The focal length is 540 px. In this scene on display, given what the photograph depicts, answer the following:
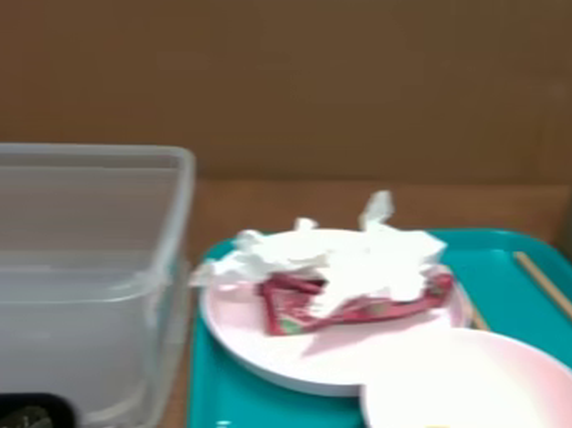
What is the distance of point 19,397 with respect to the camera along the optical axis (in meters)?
0.272

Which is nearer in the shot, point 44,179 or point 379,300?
point 379,300

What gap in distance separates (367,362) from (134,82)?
400 mm

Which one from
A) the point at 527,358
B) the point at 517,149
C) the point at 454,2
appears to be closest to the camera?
the point at 527,358

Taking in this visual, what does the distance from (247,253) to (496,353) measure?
163mm

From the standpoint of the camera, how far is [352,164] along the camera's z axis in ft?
2.071

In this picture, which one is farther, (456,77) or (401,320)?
(456,77)

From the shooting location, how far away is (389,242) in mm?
395

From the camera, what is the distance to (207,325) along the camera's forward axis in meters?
0.358

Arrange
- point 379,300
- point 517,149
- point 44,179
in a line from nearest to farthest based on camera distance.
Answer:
point 379,300, point 44,179, point 517,149

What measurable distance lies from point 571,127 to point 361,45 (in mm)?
265

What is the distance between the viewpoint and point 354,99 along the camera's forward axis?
596 millimetres

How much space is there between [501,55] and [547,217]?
18.0 centimetres

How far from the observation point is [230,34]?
0.567m

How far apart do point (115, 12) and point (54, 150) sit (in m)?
0.220

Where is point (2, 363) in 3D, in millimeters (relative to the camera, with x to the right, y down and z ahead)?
(-137, 73, 266)

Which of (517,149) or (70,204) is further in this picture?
(517,149)

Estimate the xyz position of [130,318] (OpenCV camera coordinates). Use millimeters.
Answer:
(-72, 50, 256)

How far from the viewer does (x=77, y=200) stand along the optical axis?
1.368ft

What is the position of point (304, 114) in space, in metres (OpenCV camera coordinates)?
(0.021, -0.109, 0.604)

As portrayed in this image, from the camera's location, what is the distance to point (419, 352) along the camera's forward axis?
30.2 cm

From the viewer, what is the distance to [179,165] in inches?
15.80

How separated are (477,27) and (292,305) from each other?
377 millimetres
